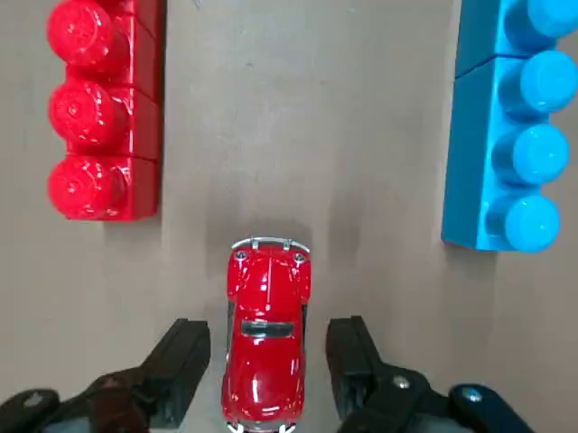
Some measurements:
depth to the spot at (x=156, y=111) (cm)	18.7
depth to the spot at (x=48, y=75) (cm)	18.8
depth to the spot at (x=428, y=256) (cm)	21.1
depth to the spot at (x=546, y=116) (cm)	15.9
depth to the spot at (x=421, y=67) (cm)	20.1
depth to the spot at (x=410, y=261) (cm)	21.0
